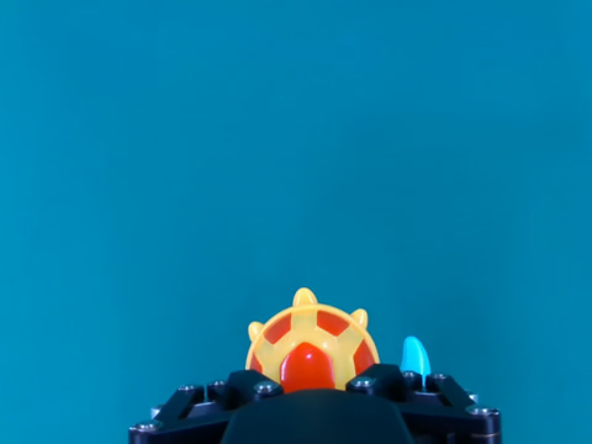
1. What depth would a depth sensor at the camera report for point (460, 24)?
Depth: 40.1 cm.
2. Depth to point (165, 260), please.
About 40.3 cm from the camera.
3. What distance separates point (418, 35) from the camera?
Somewhere near 40.4 cm.
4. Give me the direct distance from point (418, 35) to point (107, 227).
Best guess: 26.6 cm.
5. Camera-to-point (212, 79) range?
Depth: 42.0 cm.
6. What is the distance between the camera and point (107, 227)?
The depth is 41.2 cm.
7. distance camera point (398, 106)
Somewhere near 39.8 cm.
